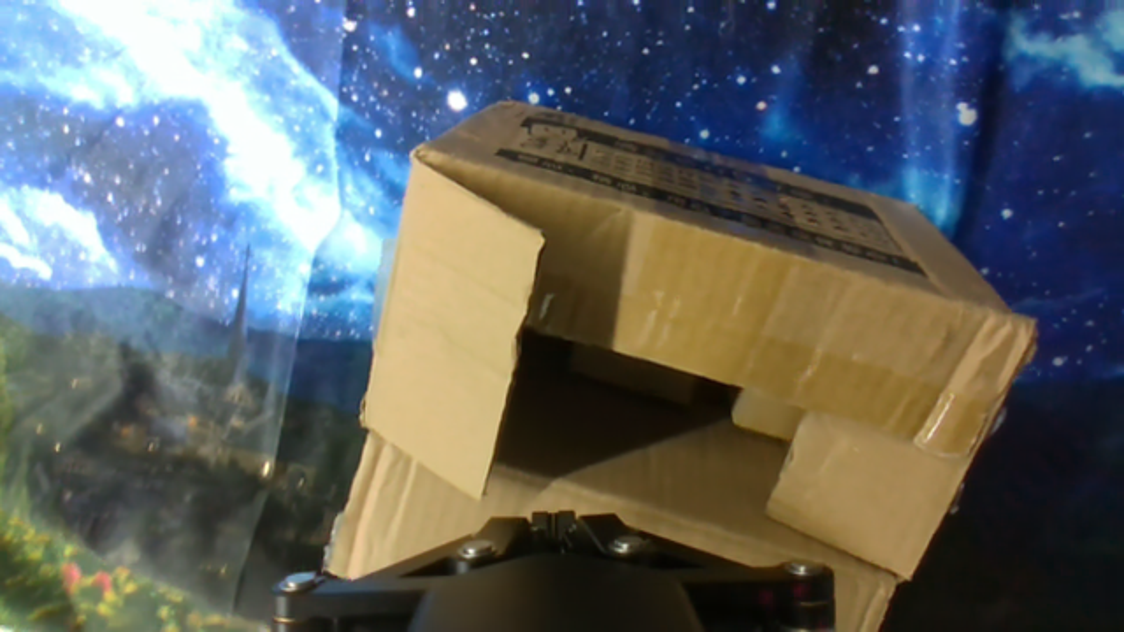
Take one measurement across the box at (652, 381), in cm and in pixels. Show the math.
Real size ≈ 20.6 cm
Endpoints: (380, 328), (977, 445)
Size in the image = √((977 - 380)² + (445 - 328)²) = 608 px
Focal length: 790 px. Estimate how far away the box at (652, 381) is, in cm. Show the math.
Distance = focal length · real size / size in the image = 790 · 20.6 / 608 = 26.8 cm
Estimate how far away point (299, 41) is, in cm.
37.8
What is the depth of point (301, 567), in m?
0.48
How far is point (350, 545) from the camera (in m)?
0.29
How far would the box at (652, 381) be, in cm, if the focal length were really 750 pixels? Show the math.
Distance = focal length · real size / size in the image = 750 · 20.6 / 608 = 25.4 cm
